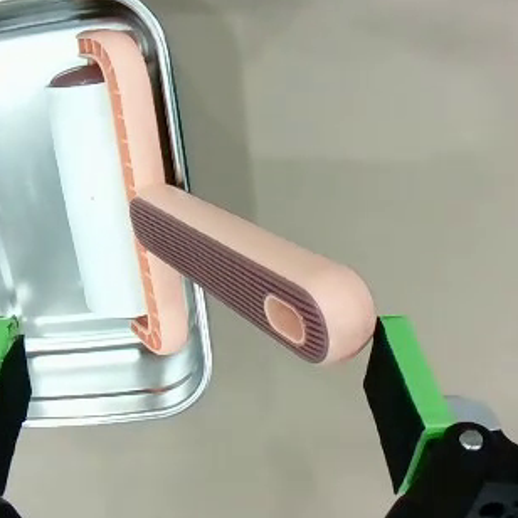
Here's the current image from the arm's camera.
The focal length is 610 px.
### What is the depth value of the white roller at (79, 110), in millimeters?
Approx. 224 mm.

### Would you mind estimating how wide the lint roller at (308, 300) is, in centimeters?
Approx. 2.5 cm.

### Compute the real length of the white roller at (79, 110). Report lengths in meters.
Approx. 0.093 m.

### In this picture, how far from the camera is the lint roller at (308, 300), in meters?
Approx. 0.142 m.

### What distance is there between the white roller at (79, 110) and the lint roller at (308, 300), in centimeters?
Approx. 12.2 cm.

